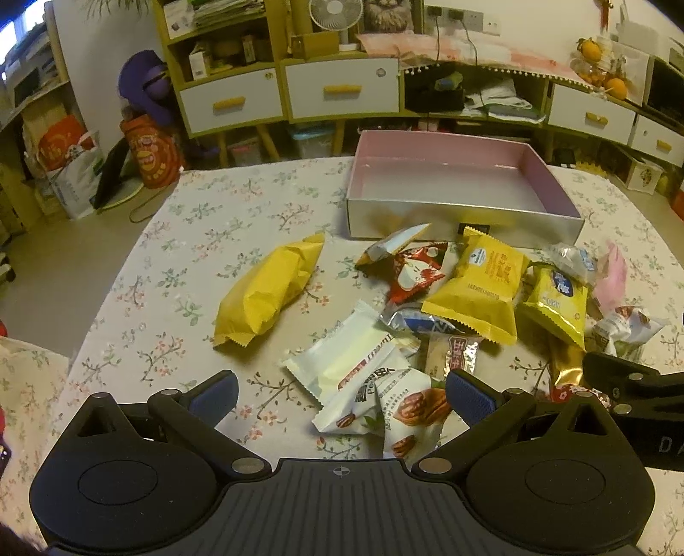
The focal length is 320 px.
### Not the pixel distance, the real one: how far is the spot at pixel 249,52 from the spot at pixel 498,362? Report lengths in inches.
48.4 in

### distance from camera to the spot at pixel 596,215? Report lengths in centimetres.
33.6 cm

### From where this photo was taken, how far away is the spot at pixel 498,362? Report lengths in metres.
0.218 m

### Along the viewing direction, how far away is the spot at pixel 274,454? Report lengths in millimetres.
193 mm

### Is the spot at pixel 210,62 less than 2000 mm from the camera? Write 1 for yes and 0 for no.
1

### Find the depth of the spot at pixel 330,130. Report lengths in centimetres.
104.1 cm

